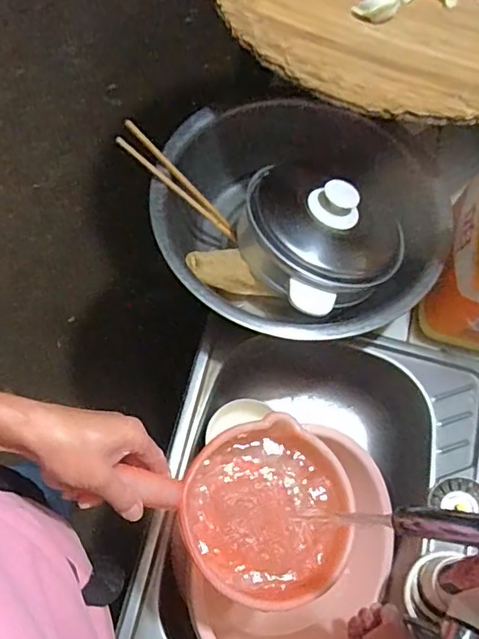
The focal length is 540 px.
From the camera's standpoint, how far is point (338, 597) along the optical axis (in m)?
0.713

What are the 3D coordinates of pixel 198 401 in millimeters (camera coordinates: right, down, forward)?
(-61, 122, 724)

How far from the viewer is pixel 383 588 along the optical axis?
70.2 cm

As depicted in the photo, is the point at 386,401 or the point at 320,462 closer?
the point at 320,462

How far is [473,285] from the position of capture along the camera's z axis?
2.187 ft

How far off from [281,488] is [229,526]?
0.219ft

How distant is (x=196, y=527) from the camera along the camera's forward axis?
503mm

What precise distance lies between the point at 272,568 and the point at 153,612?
0.202 metres

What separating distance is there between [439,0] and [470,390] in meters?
0.493

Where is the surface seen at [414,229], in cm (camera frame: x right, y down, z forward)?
(22.1, -10.2, 75.8)

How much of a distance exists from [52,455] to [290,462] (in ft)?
0.845

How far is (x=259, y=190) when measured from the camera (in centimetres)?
75.9

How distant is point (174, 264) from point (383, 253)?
27.7 cm

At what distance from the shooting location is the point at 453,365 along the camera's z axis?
2.596 feet

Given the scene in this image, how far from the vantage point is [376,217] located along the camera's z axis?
0.764 m

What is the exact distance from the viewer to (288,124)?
0.859m

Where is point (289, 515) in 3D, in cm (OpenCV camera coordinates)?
(4.9, 20.6, 52.6)

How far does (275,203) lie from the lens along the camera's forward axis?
0.766m

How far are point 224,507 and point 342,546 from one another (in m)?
0.123
